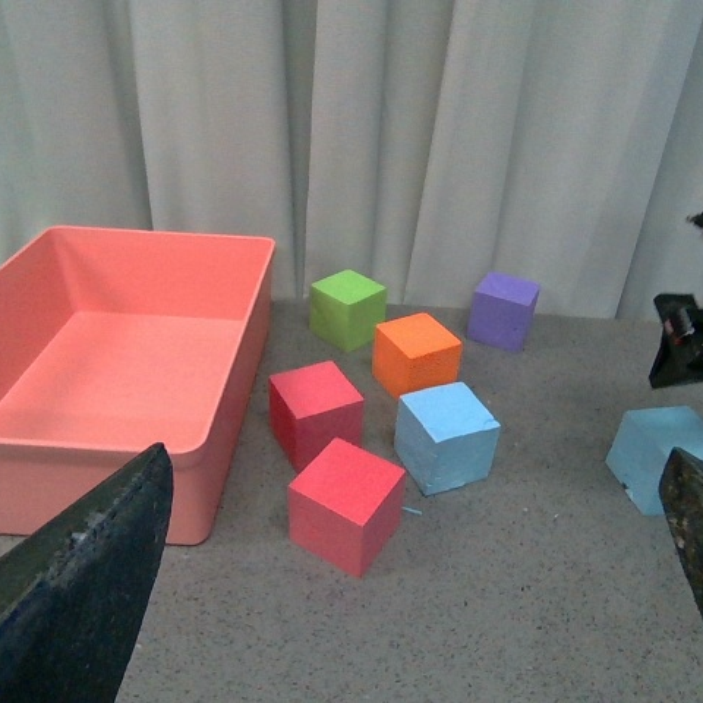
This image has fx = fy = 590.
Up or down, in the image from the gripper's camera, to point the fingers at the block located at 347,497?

Down

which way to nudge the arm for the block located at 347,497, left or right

Left

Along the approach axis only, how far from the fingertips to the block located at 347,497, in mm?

209 millimetres

